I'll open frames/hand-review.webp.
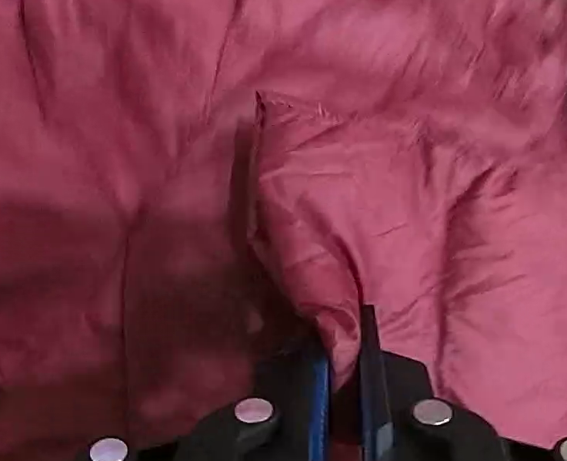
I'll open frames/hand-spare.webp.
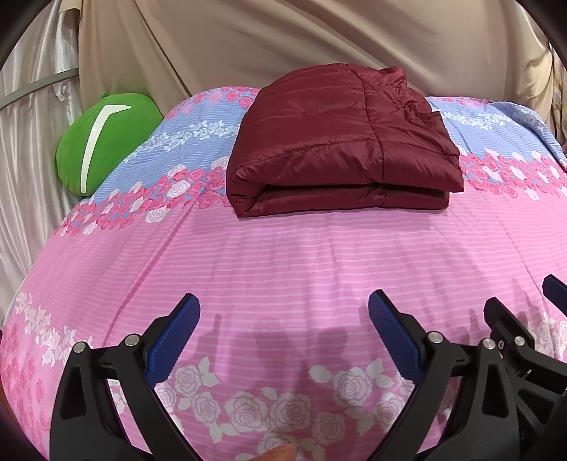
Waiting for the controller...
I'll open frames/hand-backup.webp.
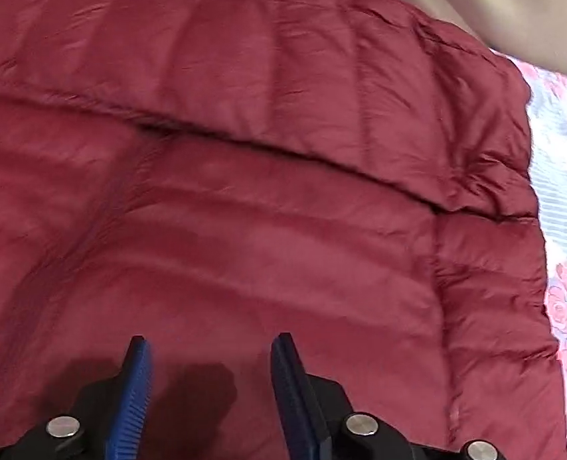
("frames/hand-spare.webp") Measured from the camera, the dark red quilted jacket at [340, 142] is 6.5 inches away.
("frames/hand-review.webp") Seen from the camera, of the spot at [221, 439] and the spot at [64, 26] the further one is the spot at [64, 26].
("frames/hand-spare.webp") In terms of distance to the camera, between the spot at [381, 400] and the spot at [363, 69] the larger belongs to the spot at [363, 69].
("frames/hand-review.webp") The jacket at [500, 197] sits 6.3 inches from the camera.
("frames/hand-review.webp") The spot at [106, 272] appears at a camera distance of 5.3 inches.
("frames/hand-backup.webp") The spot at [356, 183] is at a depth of 8.7 inches.
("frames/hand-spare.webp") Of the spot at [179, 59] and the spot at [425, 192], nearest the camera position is the spot at [425, 192].
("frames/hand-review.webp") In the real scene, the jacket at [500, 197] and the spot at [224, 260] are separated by 3.9 inches, point to point.
